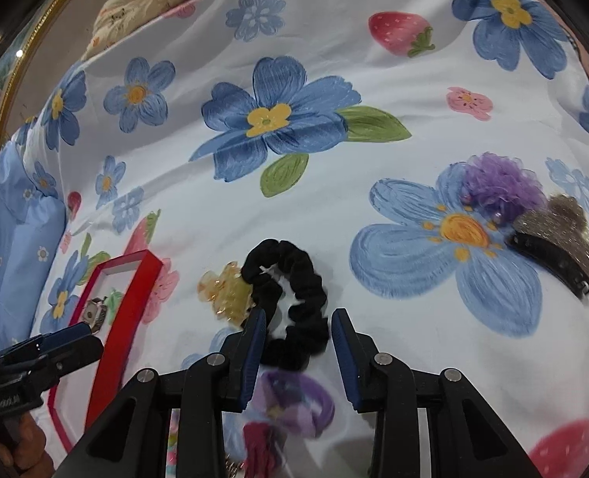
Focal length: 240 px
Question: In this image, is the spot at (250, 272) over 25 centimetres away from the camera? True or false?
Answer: false

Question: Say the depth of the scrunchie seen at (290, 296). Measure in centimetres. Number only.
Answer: 16.4

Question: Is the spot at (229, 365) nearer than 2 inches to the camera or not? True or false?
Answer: false

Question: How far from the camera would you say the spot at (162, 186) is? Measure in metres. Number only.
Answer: 0.355

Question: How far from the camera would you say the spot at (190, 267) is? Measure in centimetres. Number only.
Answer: 22.4

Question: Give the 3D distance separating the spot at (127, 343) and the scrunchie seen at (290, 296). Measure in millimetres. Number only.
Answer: 185

